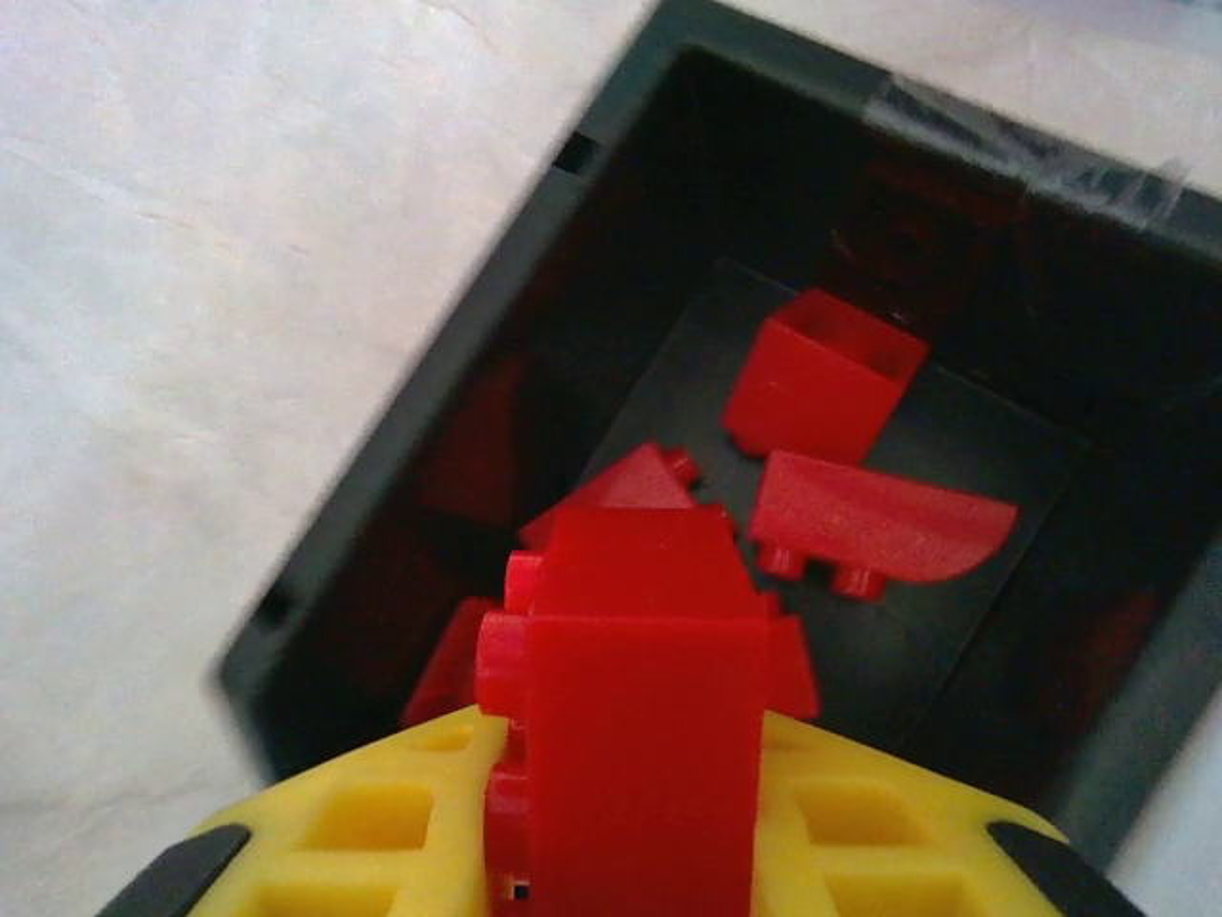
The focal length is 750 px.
Question: Which direction, right or left, would a robot push the red lego at 829,371 to get it to the black container at 625,239?
Answer: left

Question: Is the red lego at 829,371 narrow enough for fingers limited to a 0.5 inches opening? Answer yes or no.
Answer: no

